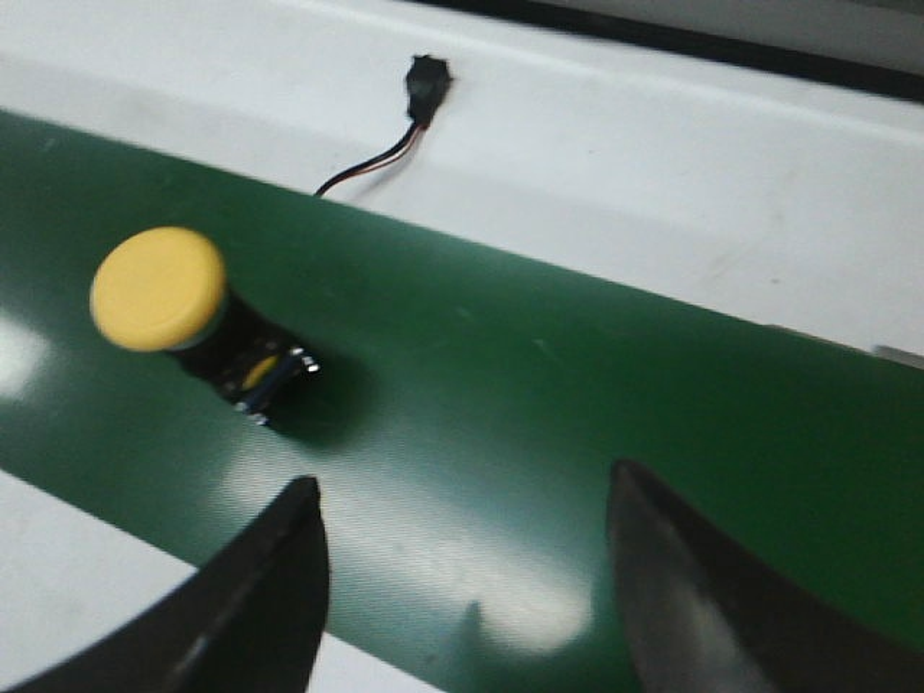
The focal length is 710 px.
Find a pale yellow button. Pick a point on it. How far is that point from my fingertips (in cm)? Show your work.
Where the fingertips would meet: at (475, 525), depth ≈ 11.7 cm
Pale yellow button: at (159, 285), depth ≈ 18.5 cm
Ahead = object depth - fingertip depth = 18.5 - 11.7 = 6.8 cm
Right of the fingertips ≈ -8.0 cm
Down from the fingertips ≈ -4.4 cm
Straight-line distance = √(ahead² + right² + down²) = √(6.8² + (-8.0)² + (-4.4)²) = 11.4 cm
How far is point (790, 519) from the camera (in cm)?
21.8
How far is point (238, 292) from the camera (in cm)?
27.6
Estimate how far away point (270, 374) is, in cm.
22.9
